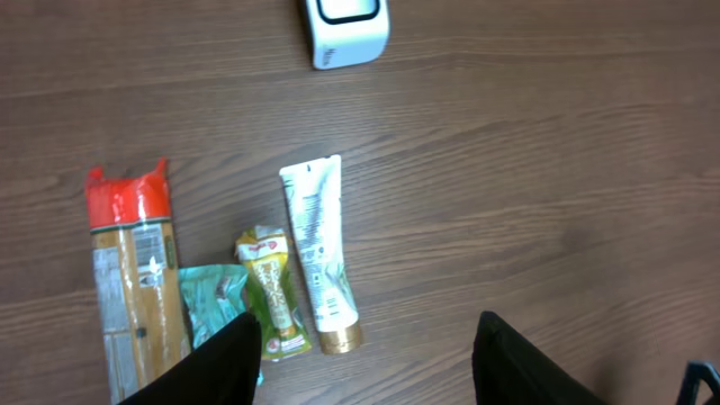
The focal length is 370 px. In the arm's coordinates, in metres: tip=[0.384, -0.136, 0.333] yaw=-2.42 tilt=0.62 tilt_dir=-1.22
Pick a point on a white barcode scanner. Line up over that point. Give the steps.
White barcode scanner: at (349, 24)
Spot straight below the gripper: (288, 265)
Gap right in the image ≈ 0.055 m
Gap up in the image ≈ 0.263 m
Image right, in the arm's axes = (cos(yaw), sin(yaw)) = (cos(-2.42), sin(-2.42)) = (-0.751, -0.661)
Image up, in the arm's axes = (-sin(yaw), cos(yaw)) = (0.661, -0.751)
Move = gap right · image right + gap up · image up = 0.055 · (-0.751, -0.661) + 0.263 · (0.661, -0.751) = (0.133, -0.234) m
New position = tip + move = (0.384, -0.136) + (0.133, -0.234) = (0.517, -0.370) m
Length of the move = √(0.133² + (-0.234)²) = 0.269 m
Lined up to begin with (within 0.02 m)? 0.269 ≥ 0.02, so no
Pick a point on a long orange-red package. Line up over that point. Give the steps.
Long orange-red package: at (128, 203)
Spot straight below the gripper: (288, 265)
Gap right in the image ≈ -0.153 m
Gap up in the image ≈ 0.060 m
Image right, in the arm's axes = (cos(yaw), sin(yaw)) = (cos(-2.42), sin(-2.42)) = (-0.751, -0.661)
Image up, in the arm's axes = (-sin(yaw), cos(yaw)) = (0.661, -0.751)
Move = gap right · image right + gap up · image up = -0.153 · (-0.751, -0.661) + 0.060 · (0.661, -0.751) = (0.155, 0.056) m
New position = tip + move = (0.384, -0.136) + (0.155, 0.056) = (0.539, -0.080) m
Length of the move = √(0.155² + 0.056²) = 0.165 m
Lined up to begin with (within 0.02 m)? 0.165 ≥ 0.02, so no
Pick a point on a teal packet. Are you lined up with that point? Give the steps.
Teal packet: at (210, 282)
Spot straight below the gripper: (288, 265)
Gap right in the image ≈ -0.077 m
Gap up in the image ≈ -0.018 m
Image right, in the arm's axes = (cos(yaw), sin(yaw)) = (cos(-2.42), sin(-2.42)) = (-0.751, -0.661)
Image up, in the arm's axes = (-sin(yaw), cos(yaw)) = (0.661, -0.751)
Move = gap right · image right + gap up · image up = -0.077 · (-0.751, -0.661) + (-0.018) · (0.661, -0.751) = (0.046, 0.064) m
New position = tip + move = (0.384, -0.136) + (0.046, 0.064) = (0.430, -0.072) m
Length of the move = √(0.046² + 0.064²) = 0.079 m
Lined up (within 0.02 m)? 0.079 ≥ 0.02, so no
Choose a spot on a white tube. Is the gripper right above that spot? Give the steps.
White tube: at (311, 179)
Spot straight below the gripper: (288, 265)
Gap right in the image ≈ 0.023 m
Gap up in the image ≈ 0.096 m
Image right, in the arm's axes = (cos(yaw), sin(yaw)) = (cos(-2.42), sin(-2.42)) = (-0.751, -0.661)
Image up, in the arm's axes = (-sin(yaw), cos(yaw)) = (0.661, -0.751)
Move = gap right · image right + gap up · image up = 0.023 · (-0.751, -0.661) + 0.096 · (0.661, -0.751) = (0.046, -0.087) m
New position = tip + move = (0.384, -0.136) + (0.046, -0.087) = (0.430, -0.223) m
Length of the move = √(0.046² + (-0.087)²) = 0.098 m
Lined up (within 0.02 m)? 0.098 ≥ 0.02, so no
